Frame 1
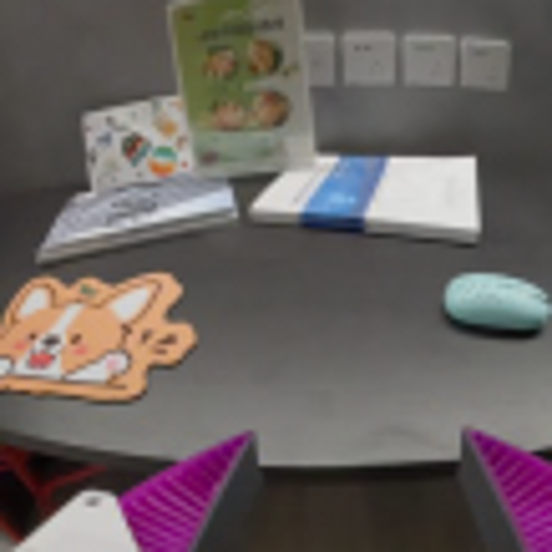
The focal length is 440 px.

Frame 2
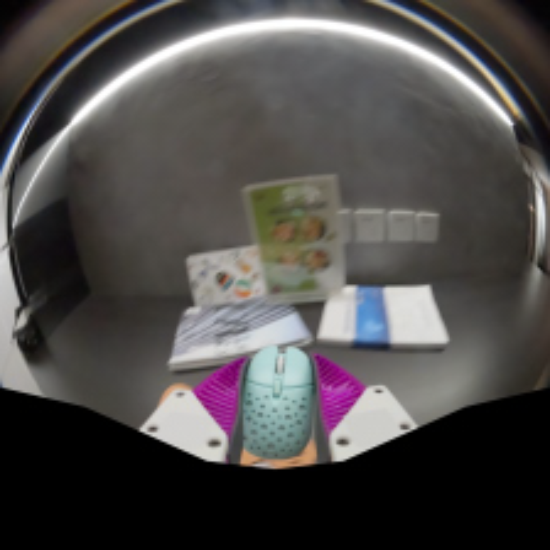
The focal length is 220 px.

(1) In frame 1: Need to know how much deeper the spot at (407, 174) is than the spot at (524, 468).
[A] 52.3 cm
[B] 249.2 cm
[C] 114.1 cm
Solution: A
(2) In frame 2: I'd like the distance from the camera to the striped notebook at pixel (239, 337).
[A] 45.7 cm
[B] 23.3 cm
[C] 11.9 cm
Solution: A
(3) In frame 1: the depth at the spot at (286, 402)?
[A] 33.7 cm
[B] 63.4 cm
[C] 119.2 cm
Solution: A
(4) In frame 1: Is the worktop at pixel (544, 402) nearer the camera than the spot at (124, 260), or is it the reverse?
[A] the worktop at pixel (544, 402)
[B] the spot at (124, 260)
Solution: A
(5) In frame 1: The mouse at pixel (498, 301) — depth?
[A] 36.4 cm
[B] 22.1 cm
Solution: A
